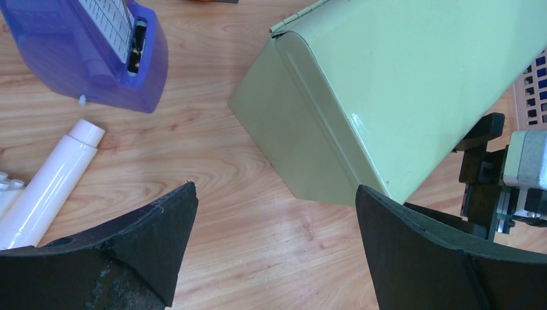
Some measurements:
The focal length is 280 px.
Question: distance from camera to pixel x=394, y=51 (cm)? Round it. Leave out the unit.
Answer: 18

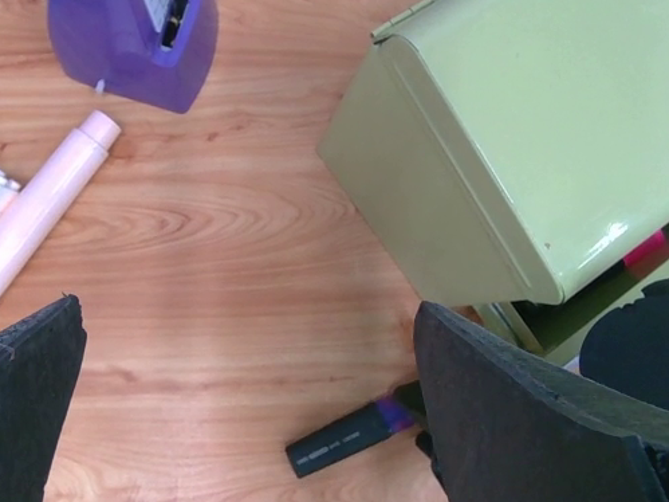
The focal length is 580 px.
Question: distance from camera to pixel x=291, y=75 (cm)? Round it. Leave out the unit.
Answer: 46

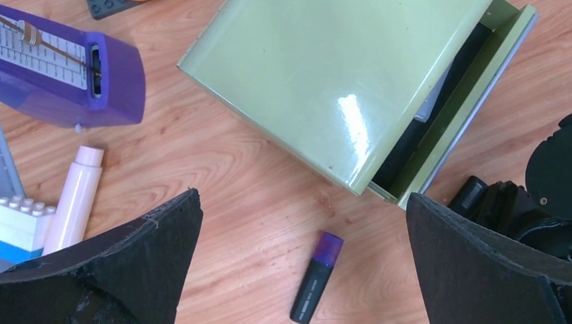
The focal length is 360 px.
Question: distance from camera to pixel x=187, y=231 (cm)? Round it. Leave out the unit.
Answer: 13

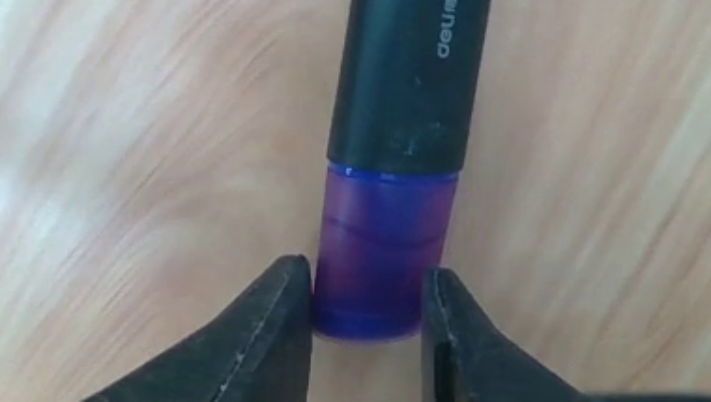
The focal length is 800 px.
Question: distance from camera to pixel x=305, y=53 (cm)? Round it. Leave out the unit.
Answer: 15

